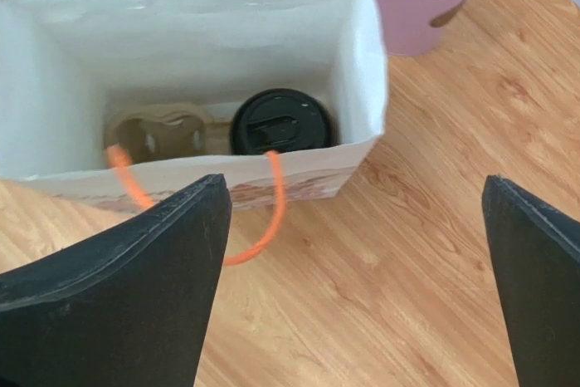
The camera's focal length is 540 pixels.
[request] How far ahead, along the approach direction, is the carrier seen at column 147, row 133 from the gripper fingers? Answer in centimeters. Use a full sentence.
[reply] The fingertips would draw even with the carrier seen at column 147, row 133 after a forward move of 21.8 cm.
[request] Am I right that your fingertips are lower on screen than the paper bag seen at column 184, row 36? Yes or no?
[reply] Yes.
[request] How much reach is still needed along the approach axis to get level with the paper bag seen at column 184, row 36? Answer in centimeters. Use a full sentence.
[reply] To be level with the paper bag seen at column 184, row 36, the gripper must still advance 21.9 cm.
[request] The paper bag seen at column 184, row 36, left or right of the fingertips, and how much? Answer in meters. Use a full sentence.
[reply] The side offset from the fingertips to the paper bag seen at column 184, row 36 works out to 0.128 m left.
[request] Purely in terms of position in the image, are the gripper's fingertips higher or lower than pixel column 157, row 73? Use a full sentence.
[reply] In the image, the gripper's fingertips appear lower than pixel column 157, row 73.
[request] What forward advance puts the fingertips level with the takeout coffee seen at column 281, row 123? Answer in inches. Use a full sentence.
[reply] The fingertips would draw even with the takeout coffee seen at column 281, row 123 after a forward move of 7.6 in.
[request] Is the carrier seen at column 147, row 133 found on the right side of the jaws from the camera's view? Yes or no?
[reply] No.
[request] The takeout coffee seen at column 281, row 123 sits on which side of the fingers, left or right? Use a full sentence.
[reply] Measured against the claw, the takeout coffee seen at column 281, row 123 lies left.
